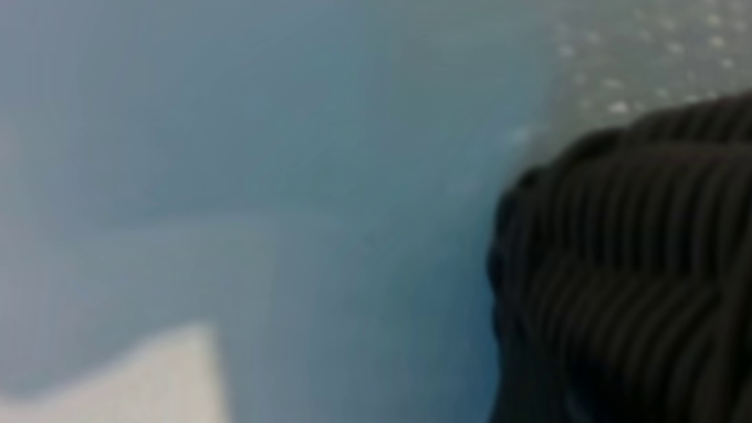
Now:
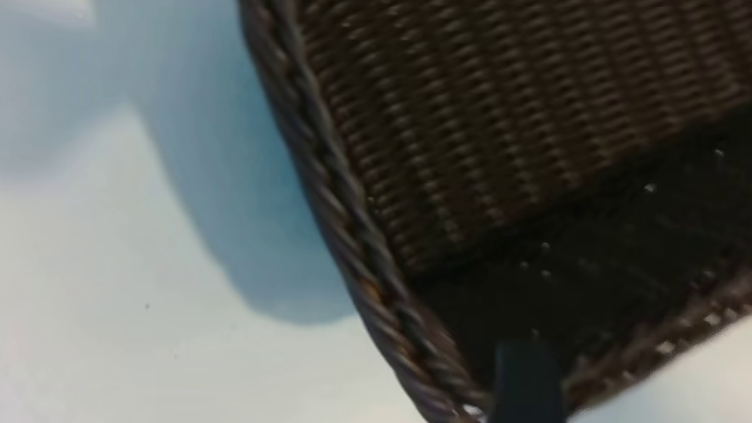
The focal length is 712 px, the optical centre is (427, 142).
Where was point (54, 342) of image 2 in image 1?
out of view
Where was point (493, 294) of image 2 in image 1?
out of view
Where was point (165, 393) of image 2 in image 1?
out of view
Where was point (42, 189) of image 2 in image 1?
out of view
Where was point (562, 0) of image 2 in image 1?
out of view
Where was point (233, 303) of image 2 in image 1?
out of view
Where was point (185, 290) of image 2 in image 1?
out of view
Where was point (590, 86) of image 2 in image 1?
out of view
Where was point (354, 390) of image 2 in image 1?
out of view
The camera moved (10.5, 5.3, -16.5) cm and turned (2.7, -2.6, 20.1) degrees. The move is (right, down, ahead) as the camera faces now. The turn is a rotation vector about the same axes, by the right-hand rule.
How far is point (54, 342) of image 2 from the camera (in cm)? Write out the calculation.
Same point in image 1: out of view, so can't triangulate
Depth ≈ 26.3 cm
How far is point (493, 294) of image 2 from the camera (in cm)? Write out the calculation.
Same point in image 1: out of view, so can't triangulate
Depth ≈ 28.7 cm
